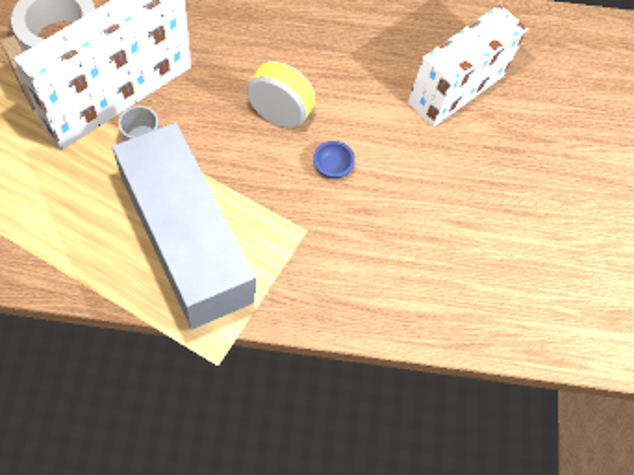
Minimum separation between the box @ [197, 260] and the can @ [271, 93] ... 11cm
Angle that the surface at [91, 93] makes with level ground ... 90 deg
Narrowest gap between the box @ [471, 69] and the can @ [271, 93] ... 13cm
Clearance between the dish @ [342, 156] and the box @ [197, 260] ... 15cm
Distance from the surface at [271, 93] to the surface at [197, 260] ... 25cm
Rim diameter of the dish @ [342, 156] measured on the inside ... 4cm
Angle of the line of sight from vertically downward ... 28 deg
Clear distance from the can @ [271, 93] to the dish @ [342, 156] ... 4cm
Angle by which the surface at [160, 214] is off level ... 0 deg
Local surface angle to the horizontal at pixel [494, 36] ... 1 deg
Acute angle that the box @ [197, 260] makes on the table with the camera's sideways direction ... 63 deg
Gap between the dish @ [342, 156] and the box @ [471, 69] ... 12cm
